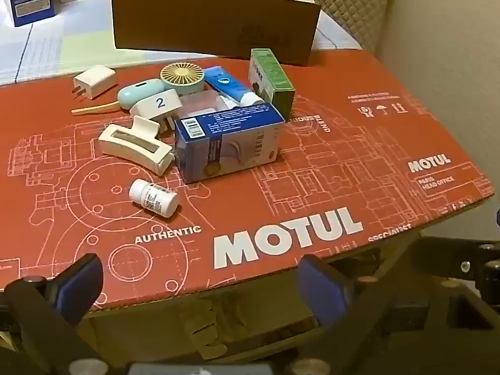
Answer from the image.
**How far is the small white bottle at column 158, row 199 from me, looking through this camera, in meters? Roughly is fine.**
0.38m.

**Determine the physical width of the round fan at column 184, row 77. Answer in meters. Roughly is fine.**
0.06m.

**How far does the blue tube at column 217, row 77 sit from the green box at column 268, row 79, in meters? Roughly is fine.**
0.11m.

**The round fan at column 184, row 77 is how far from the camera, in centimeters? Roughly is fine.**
53cm.

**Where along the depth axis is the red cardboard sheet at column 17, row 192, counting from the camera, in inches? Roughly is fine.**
16in.

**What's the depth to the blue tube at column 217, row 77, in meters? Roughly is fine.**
0.58m.

